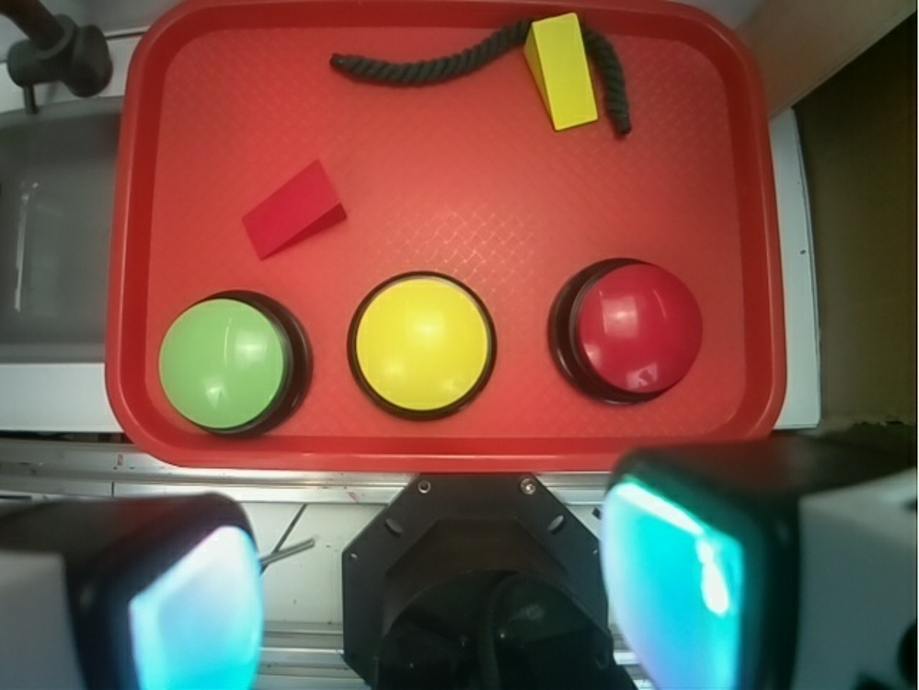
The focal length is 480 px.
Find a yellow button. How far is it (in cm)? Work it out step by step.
Position in the image: (421, 347)
Endpoints: (422, 273), (422, 419)
Span in pixels = 419 − 273 = 146 px
True span ≈ 8.2 cm
Distance from the camera = focal length × true span / span in pixels = 480 × 8.2 / 146 = 27.0 cm
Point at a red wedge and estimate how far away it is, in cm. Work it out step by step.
Position in the image: (293, 212)
Endpoints: (279, 188), (304, 238)
Span in pixels = √((304 − 279)² + (238 − 188)²) = 56 px
True span ≈ 3.4 cm
Distance from the camera = focal length × true span / span in pixels = 480 × 3.4 / 56 = 29.1 cm
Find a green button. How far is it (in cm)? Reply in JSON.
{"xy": [226, 364], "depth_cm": 25.7}
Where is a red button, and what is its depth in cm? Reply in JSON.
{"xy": [628, 328], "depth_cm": 25.7}
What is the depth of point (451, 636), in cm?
18.7
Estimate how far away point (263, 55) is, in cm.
30.2
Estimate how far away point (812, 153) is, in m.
0.295
